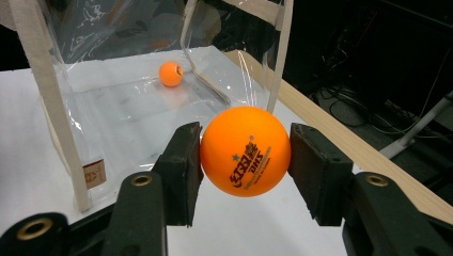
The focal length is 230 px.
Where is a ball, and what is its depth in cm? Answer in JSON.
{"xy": [170, 70], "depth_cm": 37.9}
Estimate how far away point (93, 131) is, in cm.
29.9
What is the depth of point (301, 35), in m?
1.445
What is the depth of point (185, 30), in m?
0.395
